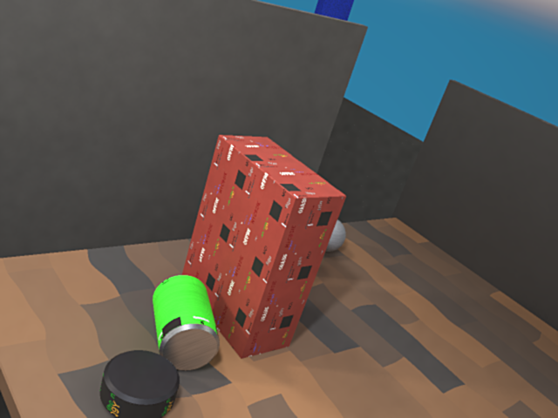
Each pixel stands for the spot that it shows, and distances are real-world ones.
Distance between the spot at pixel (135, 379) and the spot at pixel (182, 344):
3.0 inches
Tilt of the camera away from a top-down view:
66 degrees
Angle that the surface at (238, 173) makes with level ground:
90 degrees
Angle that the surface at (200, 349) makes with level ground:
90 degrees
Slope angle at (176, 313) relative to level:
34 degrees
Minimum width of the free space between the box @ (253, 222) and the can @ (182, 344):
0.6 inches
